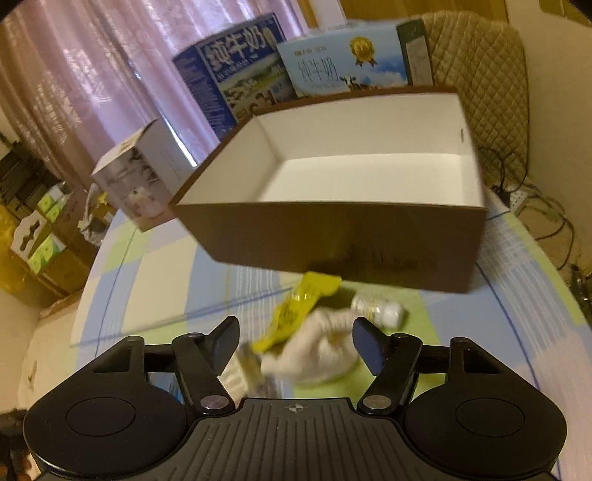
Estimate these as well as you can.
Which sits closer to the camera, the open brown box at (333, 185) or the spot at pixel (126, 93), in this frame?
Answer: The open brown box at (333, 185)
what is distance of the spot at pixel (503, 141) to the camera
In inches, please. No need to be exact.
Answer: 23in
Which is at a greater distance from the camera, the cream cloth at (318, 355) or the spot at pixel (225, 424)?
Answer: The cream cloth at (318, 355)
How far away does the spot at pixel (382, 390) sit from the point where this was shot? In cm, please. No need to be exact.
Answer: 6cm
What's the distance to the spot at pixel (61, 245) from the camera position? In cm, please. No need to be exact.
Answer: 88cm
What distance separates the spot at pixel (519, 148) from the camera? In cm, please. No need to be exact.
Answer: 59cm
